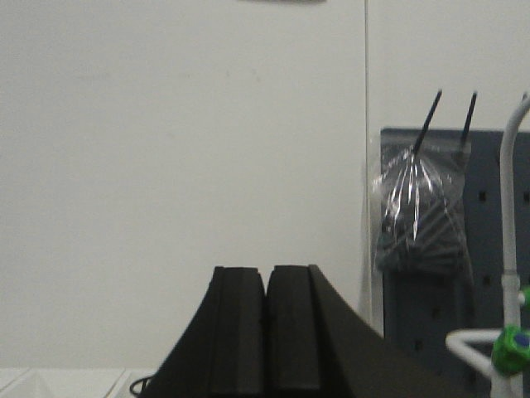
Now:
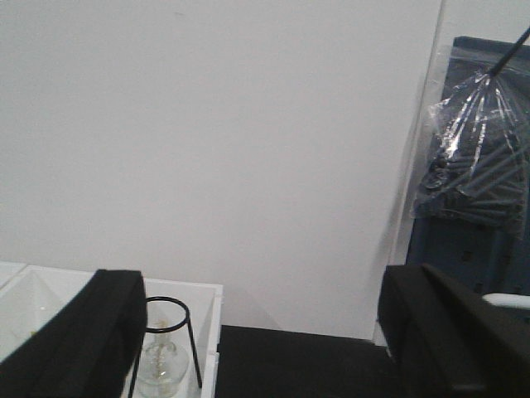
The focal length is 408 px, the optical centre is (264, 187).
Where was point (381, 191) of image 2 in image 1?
[348, 259]
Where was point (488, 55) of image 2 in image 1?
[408, 138]
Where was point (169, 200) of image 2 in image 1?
[160, 287]
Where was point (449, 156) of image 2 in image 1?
[394, 217]
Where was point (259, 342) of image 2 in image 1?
out of view
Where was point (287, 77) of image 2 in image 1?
[255, 171]
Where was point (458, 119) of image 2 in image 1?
[395, 188]
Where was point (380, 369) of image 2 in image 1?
out of view
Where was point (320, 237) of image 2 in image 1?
hidden
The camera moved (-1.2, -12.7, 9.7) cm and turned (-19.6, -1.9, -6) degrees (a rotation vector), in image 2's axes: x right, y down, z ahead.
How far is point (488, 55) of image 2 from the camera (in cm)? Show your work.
Match in image 1: (408, 138)
Lens distortion: small
Without the rotation = (408, 138) rotated by (19.6, 1.9, 6) degrees = (452, 1)
Disparity in y = 1 - 55 = -54 px
Pixels from centre = 1 - 187 = -186 px
Depth = (focal length * move down - pixels from centre * move ahead) / disparity = (408 * (-12.7) - (-186) * 9.7) / (-54) = (-5181.6 - (-1804.2)) / (-54) = -3377.4 / (-54) = 62.5 cm
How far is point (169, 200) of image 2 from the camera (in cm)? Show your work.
Match in image 1: (160, 287)
Lens distortion: small
Without the rotation = (160, 287) rotated by (19.6, 1.9, 6) degrees = (174, 135)
Disparity in y = 135 - 200 = -65 px
Pixels from centre = 135 - 187 = -52 px
Depth = (focal length * move down - pixels from centre * move ahead) / disparity = (408 * (-12.7) - (-52) * 9.7) / (-65) = (-5181.6 - (-504.4)) / (-65) = -4677.2 / (-65) = 72.0 cm
